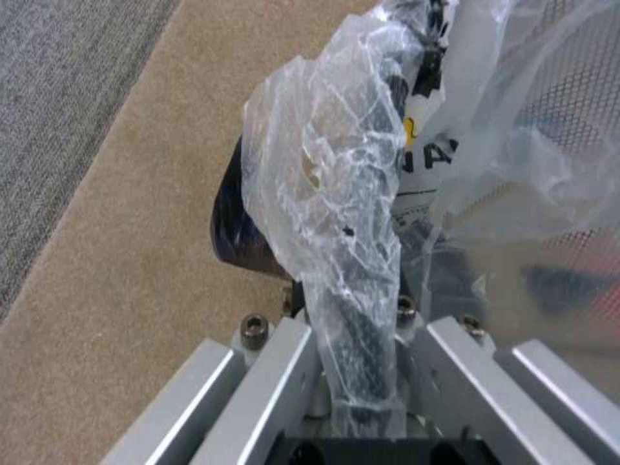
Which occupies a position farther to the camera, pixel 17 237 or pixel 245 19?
pixel 245 19

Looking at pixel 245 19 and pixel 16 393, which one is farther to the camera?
pixel 245 19

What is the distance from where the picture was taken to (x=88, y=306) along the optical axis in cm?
36.7

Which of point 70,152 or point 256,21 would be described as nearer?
point 70,152

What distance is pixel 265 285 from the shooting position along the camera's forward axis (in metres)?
0.407

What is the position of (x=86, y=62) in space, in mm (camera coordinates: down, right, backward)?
(-184, -319, -445)

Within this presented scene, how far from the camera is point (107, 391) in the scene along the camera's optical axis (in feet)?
1.150

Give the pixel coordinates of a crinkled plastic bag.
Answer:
(329, 194)

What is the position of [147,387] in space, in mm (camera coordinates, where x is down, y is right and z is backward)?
(131, -187, -359)

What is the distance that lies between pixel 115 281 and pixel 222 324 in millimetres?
133

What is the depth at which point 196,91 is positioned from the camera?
0.456 m

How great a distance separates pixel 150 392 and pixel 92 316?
3.79 inches

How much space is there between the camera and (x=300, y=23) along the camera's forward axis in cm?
51.8

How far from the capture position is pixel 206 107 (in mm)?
453

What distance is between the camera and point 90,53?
44.9cm

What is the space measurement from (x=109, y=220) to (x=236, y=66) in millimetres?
242

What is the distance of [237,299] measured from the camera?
398mm

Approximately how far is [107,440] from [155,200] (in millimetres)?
213
